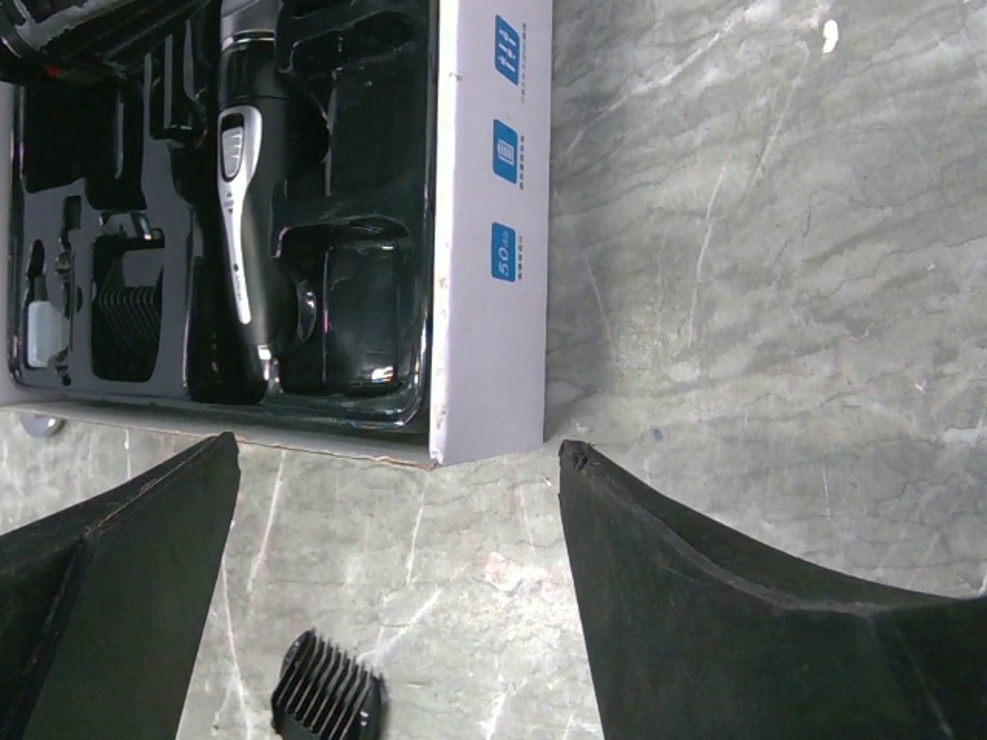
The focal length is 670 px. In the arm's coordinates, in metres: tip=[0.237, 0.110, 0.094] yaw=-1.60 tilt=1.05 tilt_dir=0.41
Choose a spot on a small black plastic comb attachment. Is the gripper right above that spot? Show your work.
Small black plastic comb attachment: pixel (327, 700)
Going straight down, the gripper lands at: (472, 441)
Error right in the picture ≈ -0.100 m
Error up in the picture ≈ -0.113 m
Picture right, in the arm's axes = (cos(yaw), sin(yaw)) = (cos(-1.60), sin(-1.60)) = (-0.029, -1.000)
Picture up, in the arm's axes = (-sin(yaw), cos(yaw)) = (1.000, -0.029)
Move = error right × picture right + error up × picture up = -0.100 × (-0.029, -1.000) + (-0.113) × (1.000, -0.029) = (-0.110, 0.103) m
Goal = tip + move = (0.237, 0.110) + (-0.110, 0.103) = (0.127, 0.213) m
Length of the move = √((-0.110)² + 0.103²) = 0.151 m
Lined up (within 0.02 m)? 0.151 ≥ 0.02, so no
